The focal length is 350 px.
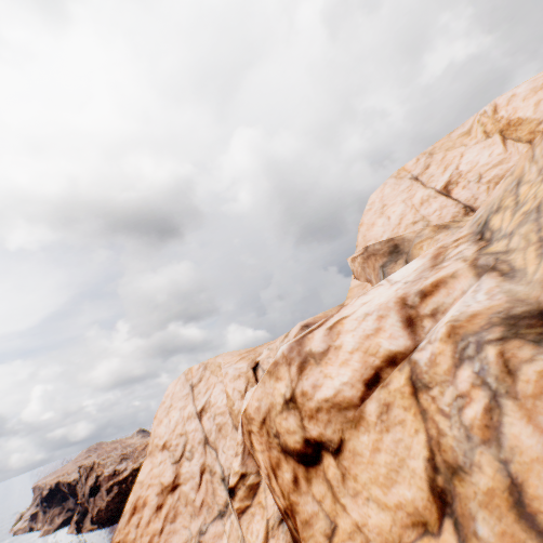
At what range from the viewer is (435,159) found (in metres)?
35.8

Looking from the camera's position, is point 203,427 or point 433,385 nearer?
point 433,385

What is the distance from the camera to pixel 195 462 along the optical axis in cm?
4277

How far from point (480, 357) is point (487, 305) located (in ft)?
5.32

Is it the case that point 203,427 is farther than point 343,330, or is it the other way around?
point 203,427

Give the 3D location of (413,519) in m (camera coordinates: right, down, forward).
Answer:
(3.93, 6.85, 10.18)

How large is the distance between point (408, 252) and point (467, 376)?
22.0 meters

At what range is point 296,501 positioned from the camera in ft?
46.4

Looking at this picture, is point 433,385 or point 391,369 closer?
point 433,385

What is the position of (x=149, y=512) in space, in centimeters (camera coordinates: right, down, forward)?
(-1474, 2892, 4333)

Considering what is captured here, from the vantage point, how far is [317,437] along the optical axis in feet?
42.9

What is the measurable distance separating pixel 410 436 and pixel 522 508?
311 cm

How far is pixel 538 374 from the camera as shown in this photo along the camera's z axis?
787 cm

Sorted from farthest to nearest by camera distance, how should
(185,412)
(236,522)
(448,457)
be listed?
(185,412)
(236,522)
(448,457)

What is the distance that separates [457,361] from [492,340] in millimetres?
1080

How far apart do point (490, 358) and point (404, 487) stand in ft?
15.5

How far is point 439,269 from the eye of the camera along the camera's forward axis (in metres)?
12.6

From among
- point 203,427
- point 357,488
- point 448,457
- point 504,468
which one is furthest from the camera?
point 203,427

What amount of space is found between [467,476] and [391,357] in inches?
150

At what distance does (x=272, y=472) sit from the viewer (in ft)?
49.0

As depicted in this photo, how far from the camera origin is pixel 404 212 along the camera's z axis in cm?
3530

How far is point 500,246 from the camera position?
11485 millimetres

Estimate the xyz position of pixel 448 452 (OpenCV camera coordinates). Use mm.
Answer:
(4601, 4695, 9490)
